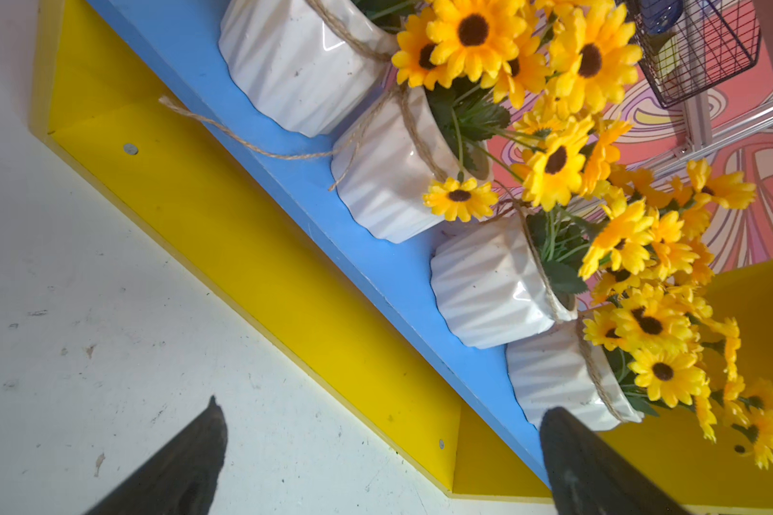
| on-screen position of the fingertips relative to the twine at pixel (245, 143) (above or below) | below |
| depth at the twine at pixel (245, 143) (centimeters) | 17.3 |
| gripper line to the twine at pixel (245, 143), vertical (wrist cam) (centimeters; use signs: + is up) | +5.4 |
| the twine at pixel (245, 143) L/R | left |
